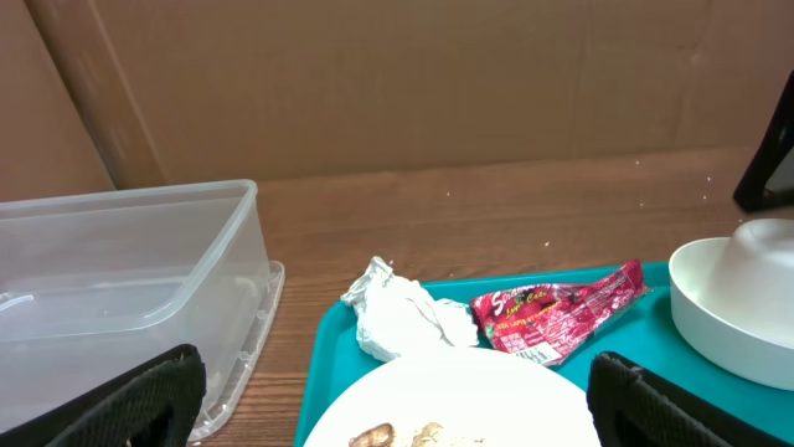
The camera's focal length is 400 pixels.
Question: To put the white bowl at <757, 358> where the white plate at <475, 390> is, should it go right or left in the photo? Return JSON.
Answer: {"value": "left"}

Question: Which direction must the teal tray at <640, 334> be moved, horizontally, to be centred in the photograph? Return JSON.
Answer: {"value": "left"}

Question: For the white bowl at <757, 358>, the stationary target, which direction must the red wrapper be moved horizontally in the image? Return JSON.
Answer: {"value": "right"}

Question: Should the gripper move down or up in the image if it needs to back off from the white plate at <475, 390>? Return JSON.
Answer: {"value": "up"}

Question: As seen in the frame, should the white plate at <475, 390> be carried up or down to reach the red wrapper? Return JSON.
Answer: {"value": "up"}

